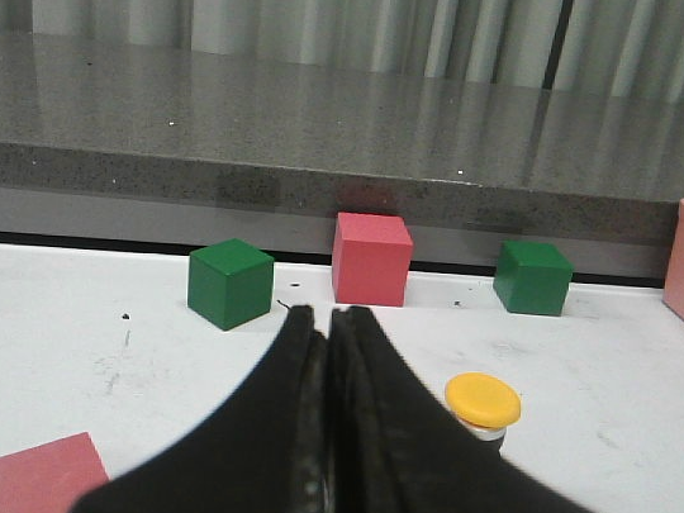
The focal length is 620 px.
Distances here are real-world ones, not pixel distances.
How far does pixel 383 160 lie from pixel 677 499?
0.36 m

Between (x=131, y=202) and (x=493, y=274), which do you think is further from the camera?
(x=493, y=274)

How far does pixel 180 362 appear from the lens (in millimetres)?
431

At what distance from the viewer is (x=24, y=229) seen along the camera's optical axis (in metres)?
0.56

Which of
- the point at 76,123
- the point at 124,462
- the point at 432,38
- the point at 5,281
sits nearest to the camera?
the point at 124,462

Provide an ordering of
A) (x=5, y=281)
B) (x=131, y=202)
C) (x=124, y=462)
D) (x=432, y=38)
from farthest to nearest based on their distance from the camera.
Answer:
(x=432, y=38) > (x=131, y=202) > (x=5, y=281) > (x=124, y=462)

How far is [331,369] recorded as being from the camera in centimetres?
11.5

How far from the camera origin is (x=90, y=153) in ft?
1.73

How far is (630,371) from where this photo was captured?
48.9cm

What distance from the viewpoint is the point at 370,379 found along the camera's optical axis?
0.09 meters

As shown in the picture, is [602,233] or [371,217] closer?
[371,217]

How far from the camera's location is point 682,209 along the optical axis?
56.4 centimetres

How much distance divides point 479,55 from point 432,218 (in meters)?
0.67

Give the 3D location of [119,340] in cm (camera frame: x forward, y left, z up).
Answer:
(44.6, 15.7, -5.9)

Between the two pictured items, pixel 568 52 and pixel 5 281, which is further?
pixel 568 52

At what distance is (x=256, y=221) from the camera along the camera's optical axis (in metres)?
0.57

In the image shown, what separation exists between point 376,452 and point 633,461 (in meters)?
0.38

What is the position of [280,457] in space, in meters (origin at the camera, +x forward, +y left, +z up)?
(0.070, 0.007, -0.022)

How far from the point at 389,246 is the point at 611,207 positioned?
0.744 ft

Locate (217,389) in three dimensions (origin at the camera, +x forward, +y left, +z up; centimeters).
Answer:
(41.1, 8.1, -8.6)

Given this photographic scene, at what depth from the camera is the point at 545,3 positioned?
109.6 cm

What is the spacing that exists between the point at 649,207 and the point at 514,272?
0.16 m

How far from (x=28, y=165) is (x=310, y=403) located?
20.66 inches
